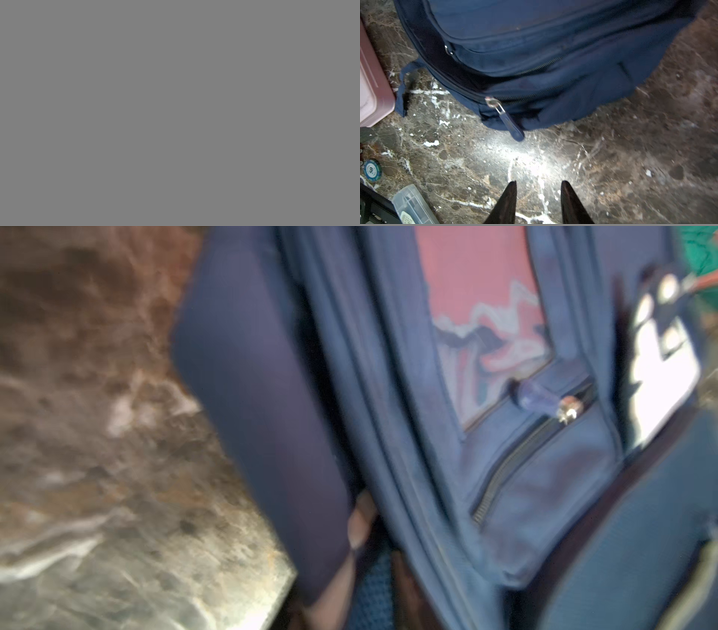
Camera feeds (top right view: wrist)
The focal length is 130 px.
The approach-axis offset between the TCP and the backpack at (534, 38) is 67 millimetres.
